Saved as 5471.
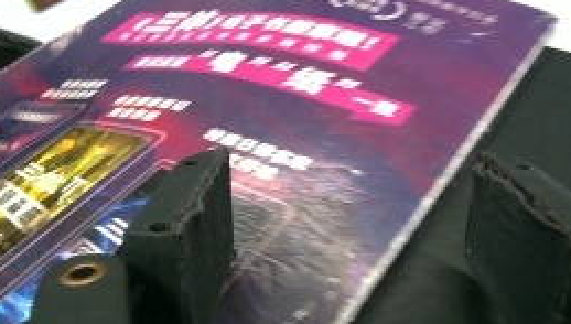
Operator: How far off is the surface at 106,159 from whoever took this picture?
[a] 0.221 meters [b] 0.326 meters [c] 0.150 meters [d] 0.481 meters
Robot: c
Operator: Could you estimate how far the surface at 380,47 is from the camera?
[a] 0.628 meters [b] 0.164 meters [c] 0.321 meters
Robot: b
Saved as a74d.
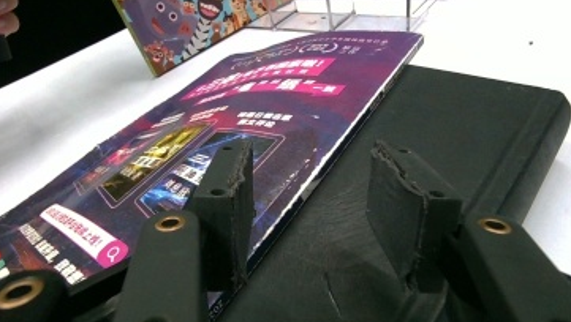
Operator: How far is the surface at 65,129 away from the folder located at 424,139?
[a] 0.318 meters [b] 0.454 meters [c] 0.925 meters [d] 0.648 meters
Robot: a
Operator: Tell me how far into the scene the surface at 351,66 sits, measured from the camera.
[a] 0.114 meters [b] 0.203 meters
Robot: b
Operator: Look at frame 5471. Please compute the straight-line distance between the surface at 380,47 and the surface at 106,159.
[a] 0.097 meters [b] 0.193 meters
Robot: a
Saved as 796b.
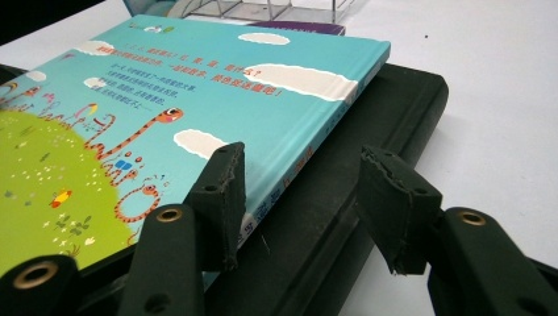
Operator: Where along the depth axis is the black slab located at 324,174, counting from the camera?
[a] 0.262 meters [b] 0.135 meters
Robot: b
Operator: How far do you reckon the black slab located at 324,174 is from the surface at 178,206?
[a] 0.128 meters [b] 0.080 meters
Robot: b
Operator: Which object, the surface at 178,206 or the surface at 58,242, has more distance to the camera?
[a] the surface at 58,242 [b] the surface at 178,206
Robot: a
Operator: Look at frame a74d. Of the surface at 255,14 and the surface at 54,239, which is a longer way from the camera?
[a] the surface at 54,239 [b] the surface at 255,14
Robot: b
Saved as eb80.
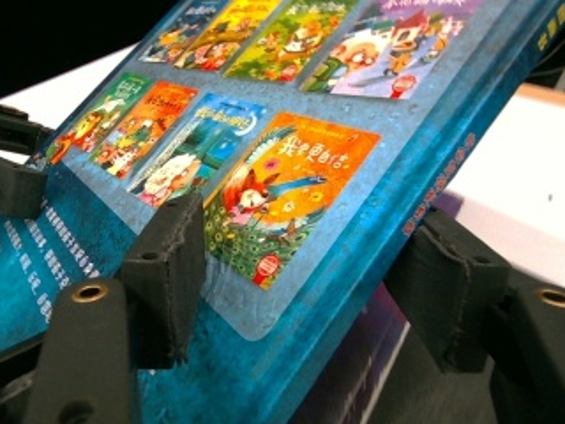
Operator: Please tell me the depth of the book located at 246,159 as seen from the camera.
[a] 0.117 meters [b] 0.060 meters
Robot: a
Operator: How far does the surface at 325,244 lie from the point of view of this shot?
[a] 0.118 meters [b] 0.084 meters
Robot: b
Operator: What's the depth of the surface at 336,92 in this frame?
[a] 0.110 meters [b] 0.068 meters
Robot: a
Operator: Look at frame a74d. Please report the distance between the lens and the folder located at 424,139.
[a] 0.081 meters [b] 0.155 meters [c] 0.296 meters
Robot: b
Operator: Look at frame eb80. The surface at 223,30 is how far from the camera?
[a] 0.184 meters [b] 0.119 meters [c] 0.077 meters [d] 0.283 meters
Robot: a
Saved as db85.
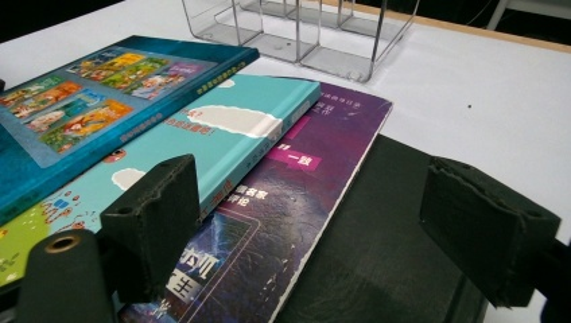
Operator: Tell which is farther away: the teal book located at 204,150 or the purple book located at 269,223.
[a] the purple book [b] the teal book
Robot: b
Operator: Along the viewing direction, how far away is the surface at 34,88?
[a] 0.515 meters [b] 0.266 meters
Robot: b
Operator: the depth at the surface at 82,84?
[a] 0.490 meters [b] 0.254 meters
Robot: b
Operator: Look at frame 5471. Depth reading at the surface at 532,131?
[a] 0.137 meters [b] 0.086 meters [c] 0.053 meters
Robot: a
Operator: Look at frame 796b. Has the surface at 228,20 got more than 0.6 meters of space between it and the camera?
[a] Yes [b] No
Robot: b
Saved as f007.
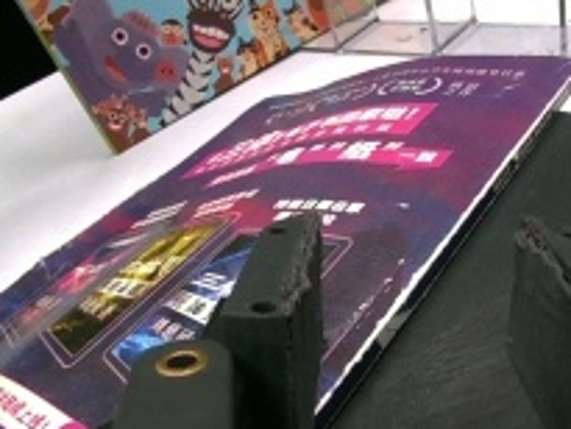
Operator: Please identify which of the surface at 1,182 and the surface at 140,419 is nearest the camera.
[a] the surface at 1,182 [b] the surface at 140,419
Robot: b
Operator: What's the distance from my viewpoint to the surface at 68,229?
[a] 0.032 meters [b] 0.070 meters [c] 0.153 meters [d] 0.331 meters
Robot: d
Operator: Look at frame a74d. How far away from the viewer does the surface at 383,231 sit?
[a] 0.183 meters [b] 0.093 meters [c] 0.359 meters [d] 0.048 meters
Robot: b
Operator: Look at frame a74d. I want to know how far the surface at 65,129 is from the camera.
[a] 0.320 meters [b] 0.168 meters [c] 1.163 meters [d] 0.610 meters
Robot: a
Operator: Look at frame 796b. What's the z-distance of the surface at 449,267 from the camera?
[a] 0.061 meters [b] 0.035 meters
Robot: a
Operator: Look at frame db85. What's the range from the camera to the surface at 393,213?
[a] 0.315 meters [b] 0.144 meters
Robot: b
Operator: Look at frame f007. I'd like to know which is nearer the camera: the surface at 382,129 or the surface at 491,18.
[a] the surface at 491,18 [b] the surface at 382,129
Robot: b
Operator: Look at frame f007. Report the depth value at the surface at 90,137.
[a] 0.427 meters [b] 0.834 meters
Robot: a
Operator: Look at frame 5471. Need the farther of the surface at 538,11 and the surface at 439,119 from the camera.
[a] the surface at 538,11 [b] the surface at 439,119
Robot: a
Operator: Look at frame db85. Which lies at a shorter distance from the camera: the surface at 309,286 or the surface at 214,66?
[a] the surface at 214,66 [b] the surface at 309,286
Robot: b
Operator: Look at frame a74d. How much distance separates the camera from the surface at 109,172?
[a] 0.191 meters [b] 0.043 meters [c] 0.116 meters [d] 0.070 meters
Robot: a
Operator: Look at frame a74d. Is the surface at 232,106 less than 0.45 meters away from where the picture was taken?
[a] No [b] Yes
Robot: b
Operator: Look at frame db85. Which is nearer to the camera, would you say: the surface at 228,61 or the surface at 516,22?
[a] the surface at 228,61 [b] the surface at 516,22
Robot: a
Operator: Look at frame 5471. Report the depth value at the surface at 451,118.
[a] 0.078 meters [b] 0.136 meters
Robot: b
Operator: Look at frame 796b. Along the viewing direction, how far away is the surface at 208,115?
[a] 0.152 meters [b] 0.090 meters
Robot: a
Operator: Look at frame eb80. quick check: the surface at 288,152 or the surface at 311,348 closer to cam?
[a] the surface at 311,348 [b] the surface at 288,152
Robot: a
